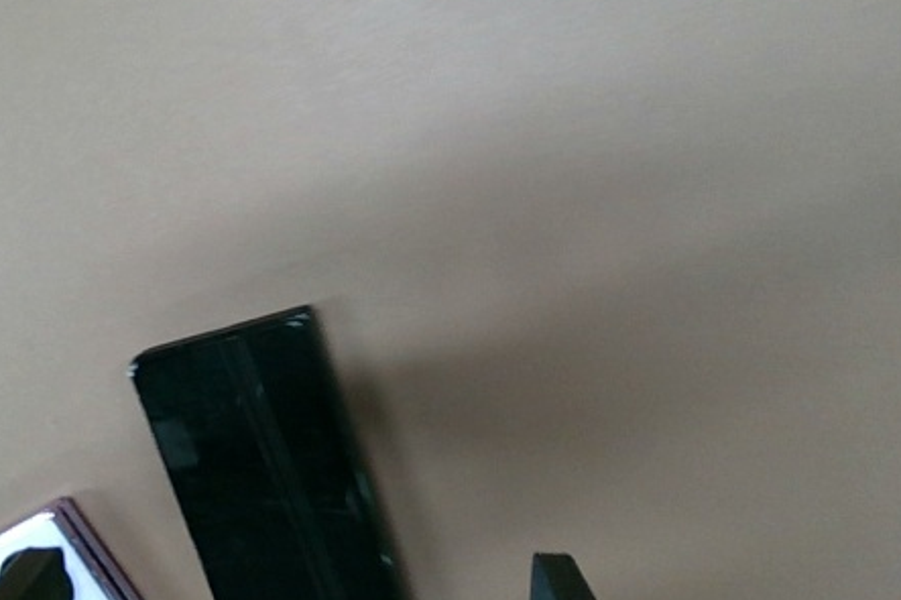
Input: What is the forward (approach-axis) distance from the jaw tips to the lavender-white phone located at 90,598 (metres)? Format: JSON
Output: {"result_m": 0.130}
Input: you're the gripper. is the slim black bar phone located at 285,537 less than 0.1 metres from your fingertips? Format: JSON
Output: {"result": false}
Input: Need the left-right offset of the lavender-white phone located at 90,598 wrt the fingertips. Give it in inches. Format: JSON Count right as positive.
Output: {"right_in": -3.5}
